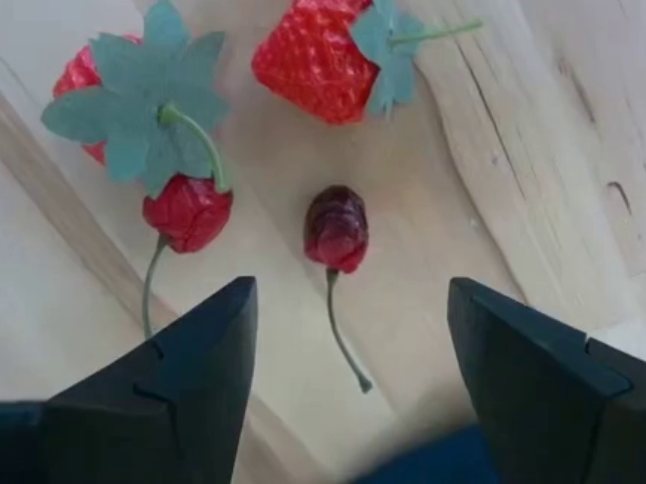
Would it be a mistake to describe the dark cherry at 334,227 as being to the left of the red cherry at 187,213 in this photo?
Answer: yes
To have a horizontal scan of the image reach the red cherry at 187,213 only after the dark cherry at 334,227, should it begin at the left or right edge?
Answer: right
